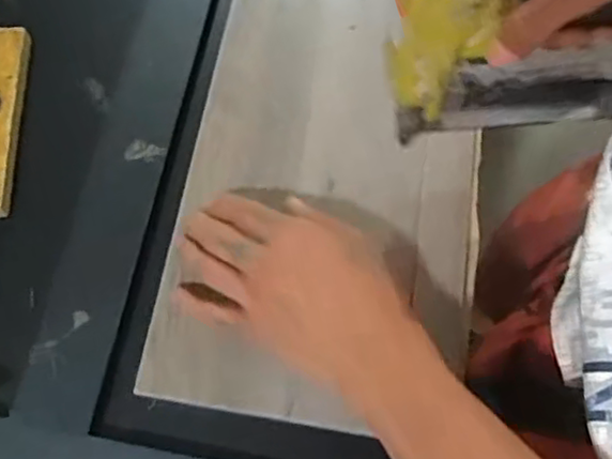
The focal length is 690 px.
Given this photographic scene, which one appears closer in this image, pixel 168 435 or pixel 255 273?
pixel 255 273

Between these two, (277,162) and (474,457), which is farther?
(277,162)

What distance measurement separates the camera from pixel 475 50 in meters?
0.392

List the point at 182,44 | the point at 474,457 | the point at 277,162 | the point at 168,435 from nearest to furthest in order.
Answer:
1. the point at 474,457
2. the point at 168,435
3. the point at 277,162
4. the point at 182,44

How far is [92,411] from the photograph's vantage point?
0.433 meters

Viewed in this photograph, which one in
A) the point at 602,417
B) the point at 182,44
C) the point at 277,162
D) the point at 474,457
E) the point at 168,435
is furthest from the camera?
the point at 182,44

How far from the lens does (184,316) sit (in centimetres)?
43.9

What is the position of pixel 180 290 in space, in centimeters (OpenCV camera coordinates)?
(-8.0, 3.8, 44.1)

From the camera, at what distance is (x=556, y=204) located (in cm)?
59.7

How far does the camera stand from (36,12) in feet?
1.795

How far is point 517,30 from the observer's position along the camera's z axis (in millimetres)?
360

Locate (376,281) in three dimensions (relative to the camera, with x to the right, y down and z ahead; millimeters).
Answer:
(38, 28, 382)

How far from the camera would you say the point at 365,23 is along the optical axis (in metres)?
0.523

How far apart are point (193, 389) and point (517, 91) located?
273 millimetres

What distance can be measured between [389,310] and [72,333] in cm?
20.7

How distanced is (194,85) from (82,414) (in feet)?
0.798

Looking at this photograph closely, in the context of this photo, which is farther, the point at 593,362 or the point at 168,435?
the point at 168,435

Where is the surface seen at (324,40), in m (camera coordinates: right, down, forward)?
(0.014, -0.143, 0.518)

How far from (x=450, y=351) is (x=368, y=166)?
5.29 inches

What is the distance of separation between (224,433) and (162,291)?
9.7cm

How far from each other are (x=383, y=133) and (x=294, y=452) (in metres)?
0.220

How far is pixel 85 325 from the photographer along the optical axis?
0.446 meters

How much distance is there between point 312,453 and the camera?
432 millimetres
